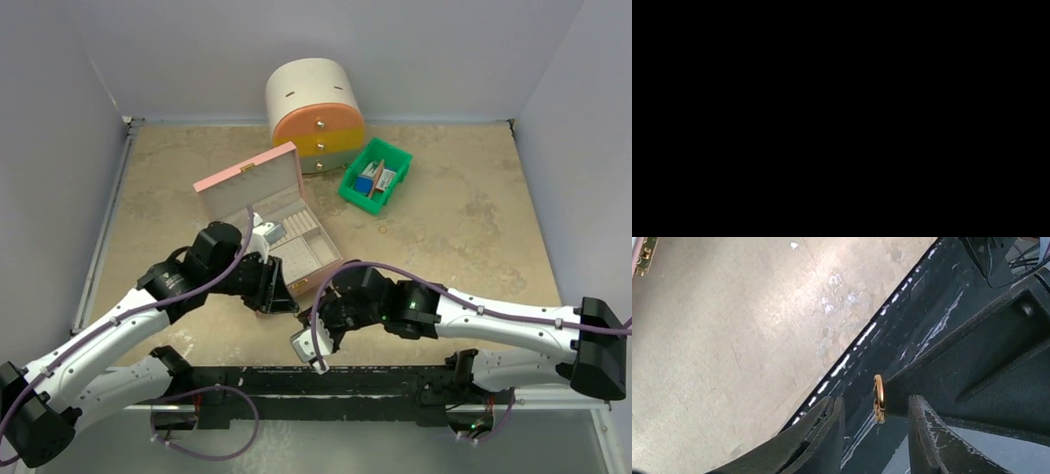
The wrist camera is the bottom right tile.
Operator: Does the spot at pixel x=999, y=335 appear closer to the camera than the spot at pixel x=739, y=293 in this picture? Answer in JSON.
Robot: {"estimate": true}
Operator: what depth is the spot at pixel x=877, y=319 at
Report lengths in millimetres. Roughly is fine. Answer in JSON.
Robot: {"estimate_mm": 357}
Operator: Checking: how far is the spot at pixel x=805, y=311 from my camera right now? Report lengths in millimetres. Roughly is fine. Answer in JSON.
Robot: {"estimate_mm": 316}
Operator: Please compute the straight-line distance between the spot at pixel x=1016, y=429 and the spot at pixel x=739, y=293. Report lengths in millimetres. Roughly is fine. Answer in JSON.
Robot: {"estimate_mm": 215}
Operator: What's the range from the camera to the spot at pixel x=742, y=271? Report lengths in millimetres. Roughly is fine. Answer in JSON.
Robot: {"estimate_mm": 284}
